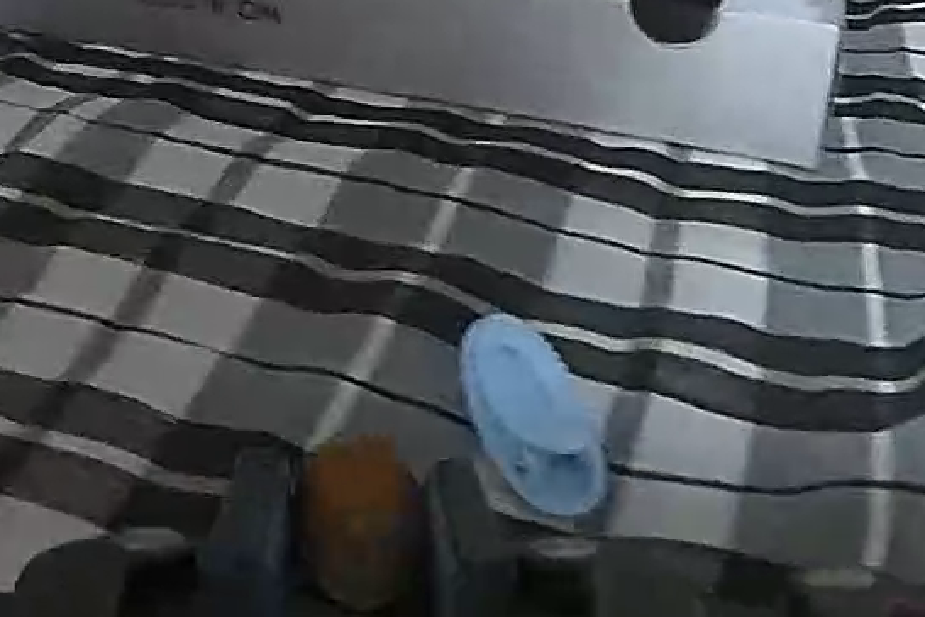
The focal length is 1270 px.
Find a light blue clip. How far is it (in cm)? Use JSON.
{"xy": [527, 416], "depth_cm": 19.0}
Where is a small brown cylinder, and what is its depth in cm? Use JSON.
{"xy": [358, 517], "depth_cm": 13.3}
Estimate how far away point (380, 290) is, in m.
0.230
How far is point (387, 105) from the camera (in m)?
0.302
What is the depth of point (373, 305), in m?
0.227
